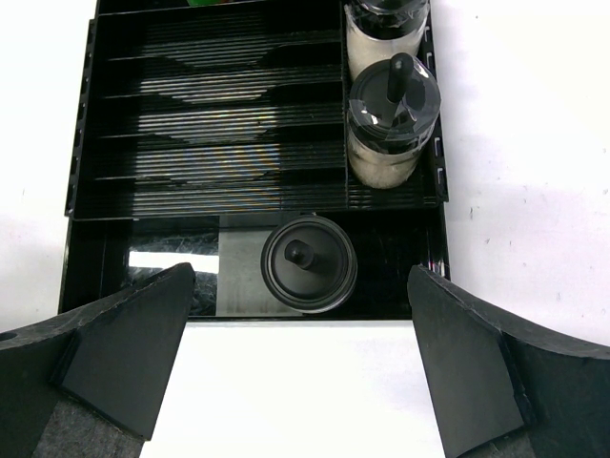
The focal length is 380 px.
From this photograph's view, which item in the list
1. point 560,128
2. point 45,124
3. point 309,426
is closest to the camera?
point 309,426

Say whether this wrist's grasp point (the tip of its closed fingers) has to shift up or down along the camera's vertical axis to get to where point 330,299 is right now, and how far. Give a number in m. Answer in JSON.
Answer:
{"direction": "down", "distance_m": 0.026}

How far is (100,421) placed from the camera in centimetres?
8.7

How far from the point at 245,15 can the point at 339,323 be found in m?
0.314

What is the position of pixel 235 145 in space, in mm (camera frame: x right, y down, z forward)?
(-74, -79, 363)

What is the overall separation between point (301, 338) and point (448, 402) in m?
0.242

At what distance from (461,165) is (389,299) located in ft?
0.471

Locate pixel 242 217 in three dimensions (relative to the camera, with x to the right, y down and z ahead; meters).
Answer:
(-0.064, -0.009, 0.343)

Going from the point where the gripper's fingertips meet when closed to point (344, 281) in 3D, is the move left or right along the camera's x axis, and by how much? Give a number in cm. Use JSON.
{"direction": "right", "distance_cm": 2.5}

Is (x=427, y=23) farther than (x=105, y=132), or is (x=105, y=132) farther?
(x=105, y=132)

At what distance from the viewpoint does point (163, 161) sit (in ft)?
1.198

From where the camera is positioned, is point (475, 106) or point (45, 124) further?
point (45, 124)

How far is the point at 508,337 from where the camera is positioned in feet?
0.254

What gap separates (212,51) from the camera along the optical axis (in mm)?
383

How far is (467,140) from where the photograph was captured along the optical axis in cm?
35.8

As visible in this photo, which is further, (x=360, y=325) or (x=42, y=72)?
(x=42, y=72)

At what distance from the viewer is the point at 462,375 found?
3.74 inches

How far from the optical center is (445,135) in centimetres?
36.2

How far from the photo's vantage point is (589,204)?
13.16 inches

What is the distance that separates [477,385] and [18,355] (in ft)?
0.305

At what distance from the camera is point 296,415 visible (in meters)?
0.324

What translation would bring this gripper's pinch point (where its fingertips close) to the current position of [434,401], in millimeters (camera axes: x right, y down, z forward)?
(44, 37, -31)

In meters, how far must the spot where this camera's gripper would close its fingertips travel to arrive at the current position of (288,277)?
0.087

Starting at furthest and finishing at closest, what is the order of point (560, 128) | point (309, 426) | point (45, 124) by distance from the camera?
1. point (45, 124)
2. point (560, 128)
3. point (309, 426)

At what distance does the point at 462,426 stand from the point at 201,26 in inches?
16.29

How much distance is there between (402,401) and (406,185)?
0.618 feet

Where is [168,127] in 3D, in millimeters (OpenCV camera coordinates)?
(-145, -100, 373)
